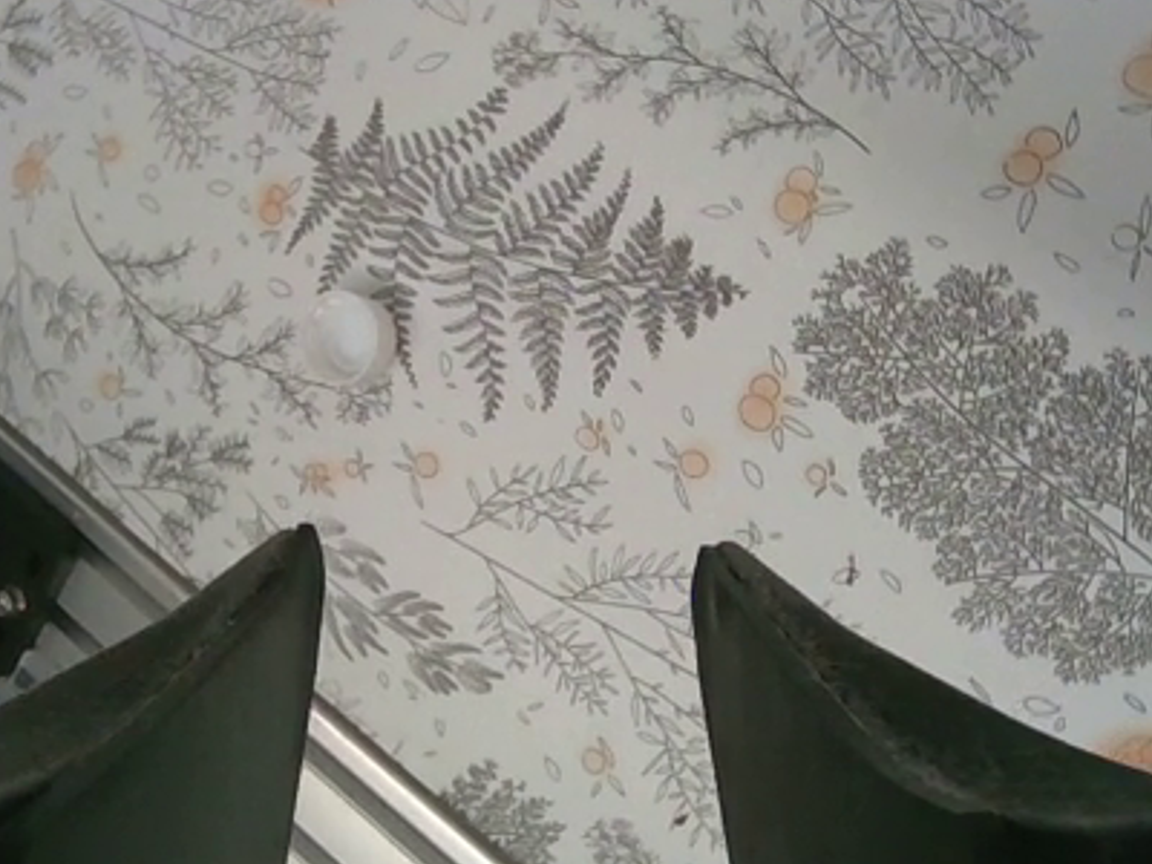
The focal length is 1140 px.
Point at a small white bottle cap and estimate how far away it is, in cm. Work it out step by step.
Position in the image: (349, 338)
Edge pixels: (349, 292), (349, 387)
Apparent size = 387 − 292 = 95 px
Physical size ≈ 3.2 cm
Depth = focal length × physical size / apparent size = 1140 × 3.2 / 95 = 38.4 cm
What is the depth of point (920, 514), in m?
0.311
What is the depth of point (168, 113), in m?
0.415
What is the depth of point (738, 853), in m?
0.115
